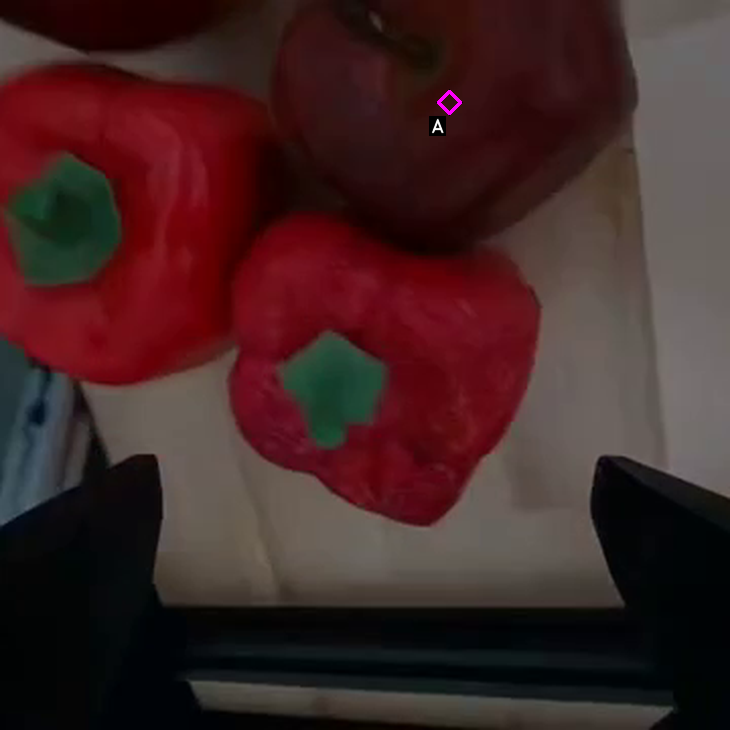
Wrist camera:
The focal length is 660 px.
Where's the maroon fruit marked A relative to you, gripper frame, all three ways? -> From the current fingertip position, the maroon fruit marked A is reached by moving 0.010 meters to the right, 0.059 meters up and 0.016 meters forward.
